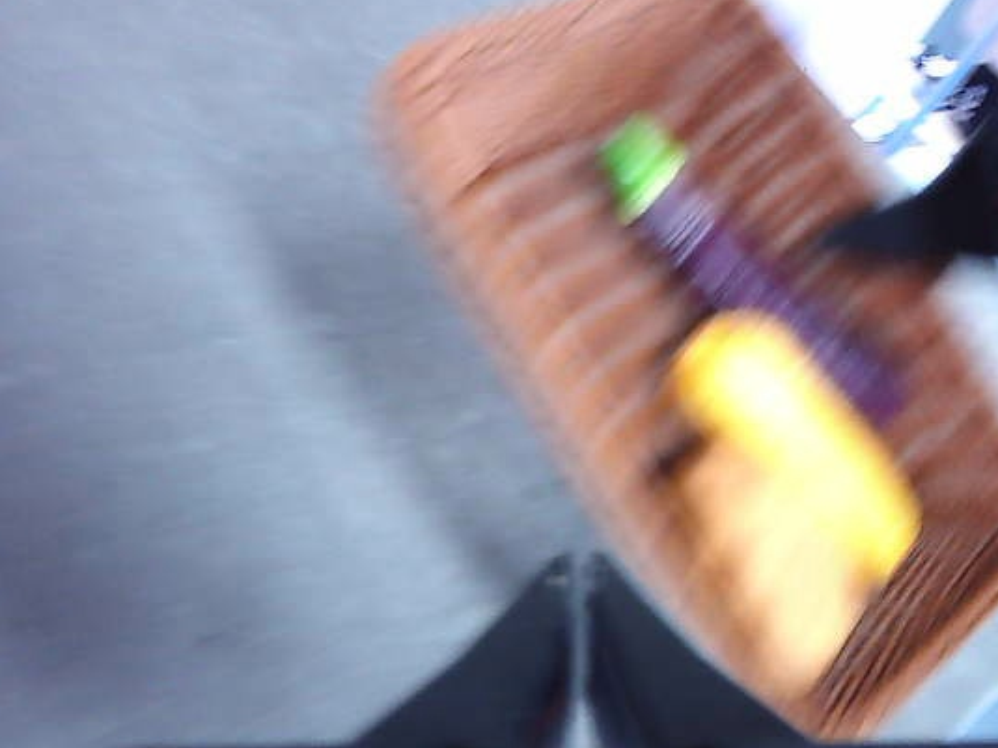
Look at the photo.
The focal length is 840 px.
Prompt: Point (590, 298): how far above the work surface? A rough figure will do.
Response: 10 cm

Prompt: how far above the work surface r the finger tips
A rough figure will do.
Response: 30 cm

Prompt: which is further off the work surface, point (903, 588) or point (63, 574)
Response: point (903, 588)

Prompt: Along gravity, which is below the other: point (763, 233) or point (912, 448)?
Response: point (912, 448)

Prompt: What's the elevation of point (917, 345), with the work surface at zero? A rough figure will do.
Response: 18 cm

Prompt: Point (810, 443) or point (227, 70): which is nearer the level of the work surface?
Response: point (227, 70)

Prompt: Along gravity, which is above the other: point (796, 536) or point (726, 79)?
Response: point (726, 79)

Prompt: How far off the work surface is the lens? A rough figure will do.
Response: 41 cm

